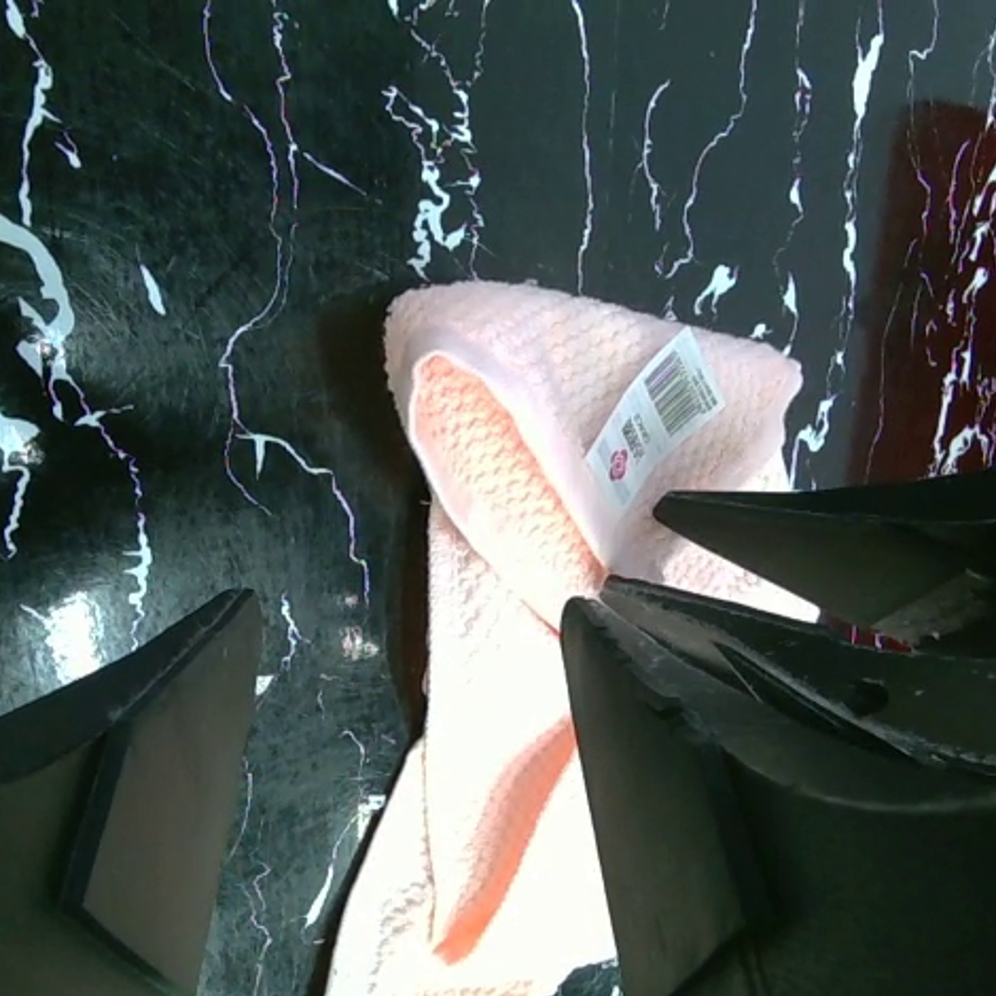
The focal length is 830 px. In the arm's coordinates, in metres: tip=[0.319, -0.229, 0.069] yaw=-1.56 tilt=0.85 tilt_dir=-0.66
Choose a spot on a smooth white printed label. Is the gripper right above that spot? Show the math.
Smooth white printed label: at (674, 397)
Where the gripper would land: (266, 548)
Gap right in the picture ≈ 0.110 m
Gap up in the picture ≈ 0.034 m
Picture right, in the arm's axes = (cos(yaw), sin(yaw)) = (cos(-1.56), sin(-1.56)) = (0.011, -1.000)
Picture up, in the arm's axes = (-sin(yaw), cos(yaw)) = (1.000, 0.011)
Move = gap right × picture right + gap up × picture up = 0.110 × (0.011, -1.000) + 0.034 × (1.000, 0.011) = (0.035, -0.110) m
Goal = tip + move = (0.319, -0.229) + (0.035, -0.110) = (0.354, -0.339) m
Distance to move = √(0.035² + (-0.110)²) = 0.115 m
Lined up (within 0.02 m)? 0.115 ≥ 0.02, so no
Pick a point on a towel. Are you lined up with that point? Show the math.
Towel: at (475, 905)
Where the gripper would land: (266, 548)
Gap right in the picture ≈ 0.060 m
Gap up in the picture ≈ -0.118 m
Picture right, in the arm's axes = (cos(yaw), sin(yaw)) = (cos(-1.56), sin(-1.56)) = (0.011, -1.000)
Picture up, in the arm's axes = (-sin(yaw), cos(yaw)) = (1.000, 0.011)
Move = gap right × picture right + gap up × picture up = 0.060 × (0.011, -1.000) + (-0.118) × (1.000, 0.011) = (-0.117, -0.061) m
Goal = tip + move = (0.319, -0.229) + (-0.117, -0.061) = (0.202, -0.290) m
Distance to move = √((-0.117)² + (-0.061)²) = 0.132 m
Lined up (within 0.02 m)? 0.132 ≥ 0.02, so no
